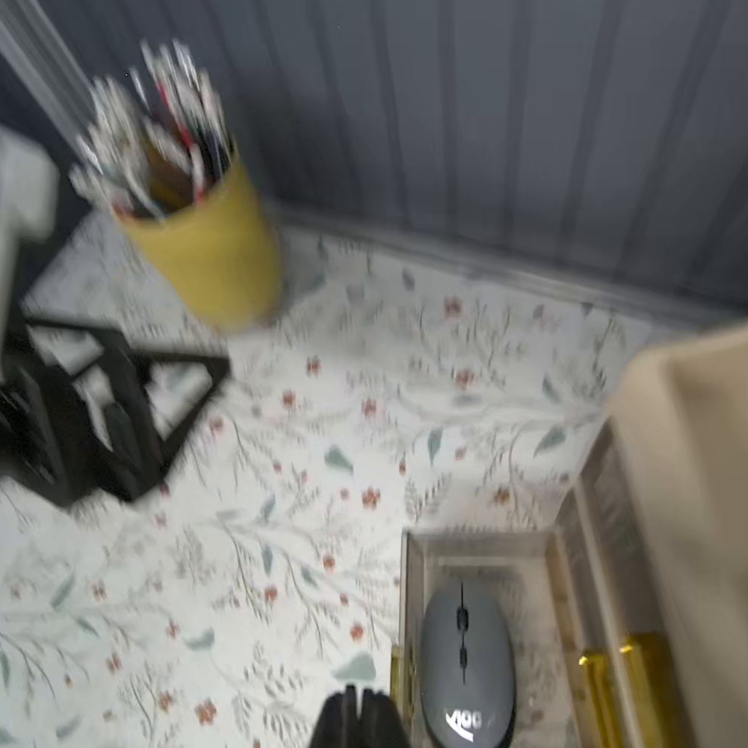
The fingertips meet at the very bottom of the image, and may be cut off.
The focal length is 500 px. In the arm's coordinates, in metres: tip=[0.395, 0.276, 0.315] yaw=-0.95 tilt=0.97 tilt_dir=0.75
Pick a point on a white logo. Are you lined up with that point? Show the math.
White logo: at (463, 719)
Spot straight below the gripper: (368, 722)
Offset right in the picture ≈ 0.013 m
Offset up in the picture ≈ 0.004 m
Picture right, in the arm's axes = (cos(yaw), sin(yaw)) = (cos(-0.95), sin(-0.95)) = (0.582, -0.813)
Picture up, in the arm's axes = (-sin(yaw), cos(yaw)) = (0.813, 0.582)
Move = offset right · picture right + offset up · picture up = 0.013 · (0.582, -0.813) + 0.004 · (0.813, 0.582) = (0.011, -0.008) m
Target = tip + move = (0.395, 0.276) + (0.011, -0.008) = (0.406, 0.268) m
Distance to move = √(0.011² + (-0.008)²) = 0.014 m
Lined up (within 0.02 m)? 0.014 < 0.02, so yes
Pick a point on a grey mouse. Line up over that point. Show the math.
Grey mouse: at (468, 666)
Spot straight below the gripper: (368, 722)
Offset right in the picture ≈ 0.018 m
Offset up in the picture ≈ 0.032 m
Picture right, in the arm's axes = (cos(yaw), sin(yaw)) = (cos(-0.95), sin(-0.95)) = (0.582, -0.813)
Picture up, in the arm's axes = (-sin(yaw), cos(yaw)) = (0.813, 0.582)
Move = offset right · picture right + offset up · picture up = 0.018 · (0.582, -0.813) + 0.032 · (0.813, 0.582) = (0.036, 0.004) m
Target = tip + move = (0.395, 0.276) + (0.036, 0.004) = (0.431, 0.280) m
Distance to move = √(0.036² + 0.004²) = 0.036 m
Already lined up (within 0.02 m)? 0.036 ≥ 0.02, so no
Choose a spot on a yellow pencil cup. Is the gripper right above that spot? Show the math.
Yellow pencil cup: at (214, 252)
Spot straight below the gripper: (368, 722)
Offset right in the picture ≈ -0.159 m
Offset up in the picture ≈ 0.318 m
Picture right, in the arm's axes = (cos(yaw), sin(yaw)) = (cos(-0.95), sin(-0.95)) = (0.582, -0.813)
Picture up, in the arm's axes = (-sin(yaw), cos(yaw)) = (0.813, 0.582)
Move = offset right · picture right + offset up · picture up = -0.159 · (0.582, -0.813) + 0.318 · (0.813, 0.582) = (0.166, 0.314) m
Target = tip + move = (0.395, 0.276) + (0.166, 0.314) = (0.561, 0.590) m
Distance to move = √(0.166² + 0.314²) = 0.355 m
Lined up (within 0.02 m)? 0.355 ≥ 0.02, so no
